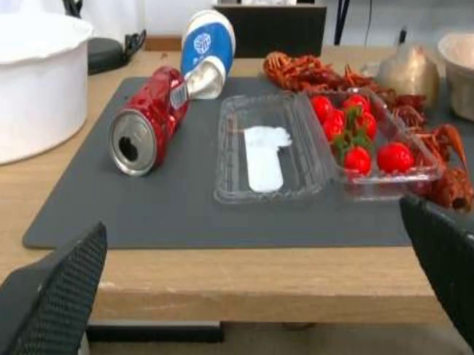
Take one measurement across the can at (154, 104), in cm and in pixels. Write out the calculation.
Actual span ~ 13.0 cm
Endpoints: (123, 171), (172, 68)
Apparent span = sqrt((172 - 123)**2 + (171 - 68)**2) = 114 px
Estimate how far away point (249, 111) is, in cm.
48.2
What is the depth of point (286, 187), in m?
0.346
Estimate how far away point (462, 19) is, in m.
2.797
